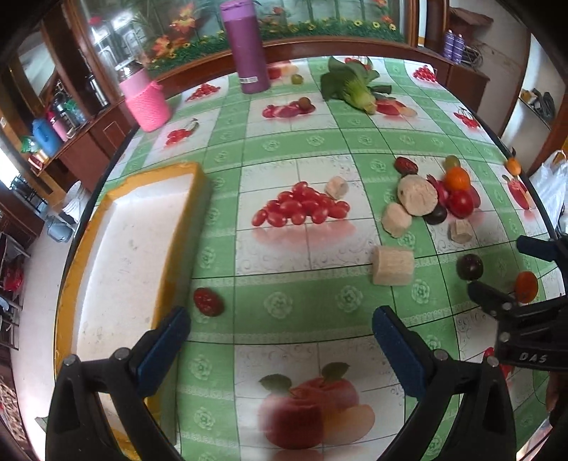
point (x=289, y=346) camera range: 15.6 cm
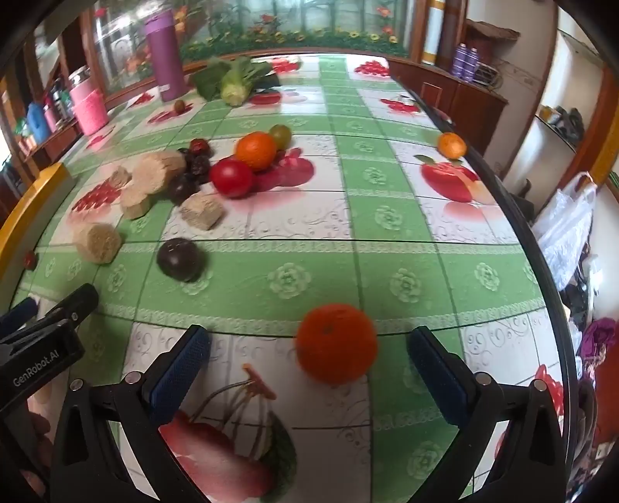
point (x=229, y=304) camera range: 12.1 cm
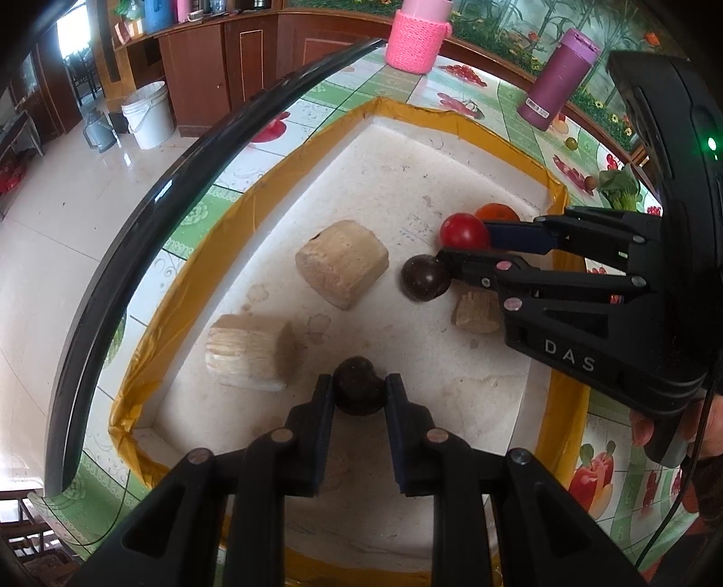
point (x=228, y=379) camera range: 10.1 cm
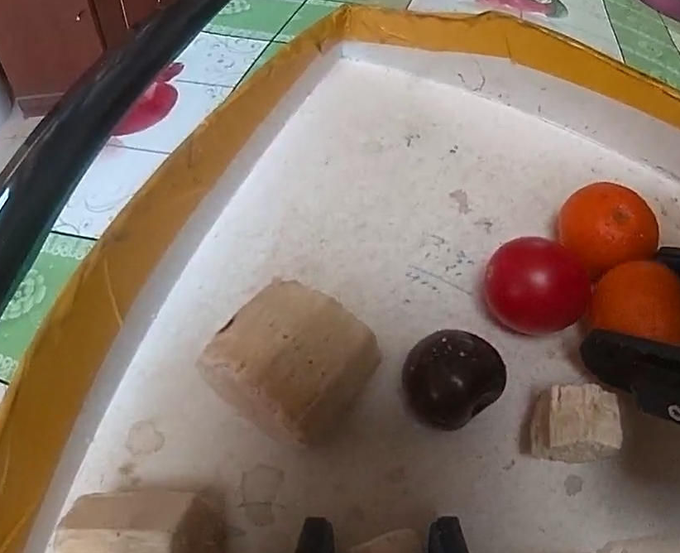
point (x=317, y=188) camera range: 18.2 cm
